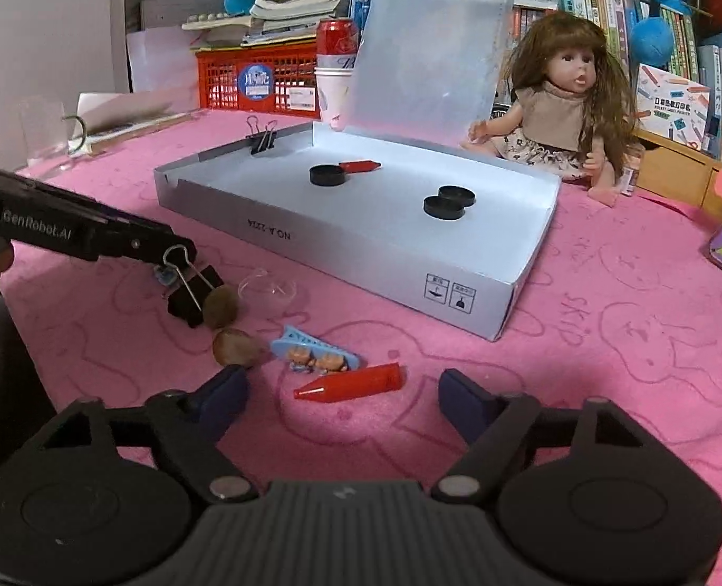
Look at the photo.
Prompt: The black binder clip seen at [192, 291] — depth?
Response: 19.5 cm

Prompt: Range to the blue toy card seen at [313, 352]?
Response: 16.9 cm

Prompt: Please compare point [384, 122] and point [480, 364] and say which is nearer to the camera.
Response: point [480, 364]

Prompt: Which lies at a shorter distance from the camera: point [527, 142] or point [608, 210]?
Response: point [608, 210]

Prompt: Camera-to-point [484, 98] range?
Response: 48.3 cm

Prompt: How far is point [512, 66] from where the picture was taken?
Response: 46.0 cm

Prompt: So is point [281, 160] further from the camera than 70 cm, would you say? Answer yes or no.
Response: no

